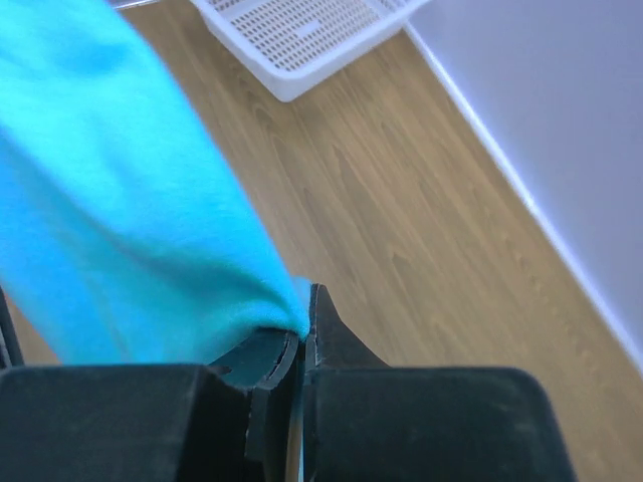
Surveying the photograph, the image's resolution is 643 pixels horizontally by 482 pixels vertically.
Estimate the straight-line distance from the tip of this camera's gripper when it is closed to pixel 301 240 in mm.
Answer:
394

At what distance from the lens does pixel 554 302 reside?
1.861ft

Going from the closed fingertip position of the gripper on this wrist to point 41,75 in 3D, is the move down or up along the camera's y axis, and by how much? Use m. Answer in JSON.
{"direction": "up", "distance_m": 0.073}

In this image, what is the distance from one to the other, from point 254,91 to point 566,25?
424 millimetres

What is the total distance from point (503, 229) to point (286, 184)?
1.086 feet

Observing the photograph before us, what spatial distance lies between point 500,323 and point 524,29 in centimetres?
39.8

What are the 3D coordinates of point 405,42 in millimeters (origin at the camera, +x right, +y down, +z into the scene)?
(144, -353, 692)

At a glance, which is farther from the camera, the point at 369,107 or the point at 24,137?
the point at 369,107

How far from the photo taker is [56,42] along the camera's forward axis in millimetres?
127

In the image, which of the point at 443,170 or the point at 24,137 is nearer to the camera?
the point at 24,137

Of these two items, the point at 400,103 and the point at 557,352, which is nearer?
the point at 557,352

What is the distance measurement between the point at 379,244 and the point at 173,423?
53.3 cm

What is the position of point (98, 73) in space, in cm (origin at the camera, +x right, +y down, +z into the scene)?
(-7.3, -5.6, 12.8)

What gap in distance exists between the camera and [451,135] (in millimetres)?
640

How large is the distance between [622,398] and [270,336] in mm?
636

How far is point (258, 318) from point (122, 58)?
96mm

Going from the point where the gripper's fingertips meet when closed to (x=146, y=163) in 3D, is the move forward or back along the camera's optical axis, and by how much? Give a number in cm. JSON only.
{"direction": "back", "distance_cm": 2.7}

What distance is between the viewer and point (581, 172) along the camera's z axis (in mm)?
532

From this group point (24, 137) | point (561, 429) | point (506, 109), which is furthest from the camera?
point (506, 109)

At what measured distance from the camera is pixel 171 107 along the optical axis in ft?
0.42

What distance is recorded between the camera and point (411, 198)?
58.9cm

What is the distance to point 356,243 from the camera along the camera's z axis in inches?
21.73

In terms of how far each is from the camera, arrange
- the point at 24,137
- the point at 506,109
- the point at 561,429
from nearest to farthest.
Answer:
the point at 24,137, the point at 561,429, the point at 506,109

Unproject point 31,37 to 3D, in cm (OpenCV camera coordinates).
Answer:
(-9.3, -6.6, 12.6)

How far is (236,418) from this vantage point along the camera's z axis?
0.04 meters

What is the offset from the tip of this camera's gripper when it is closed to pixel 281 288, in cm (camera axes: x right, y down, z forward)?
(-0.7, -0.6, -3.4)

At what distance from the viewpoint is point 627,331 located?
0.56 m
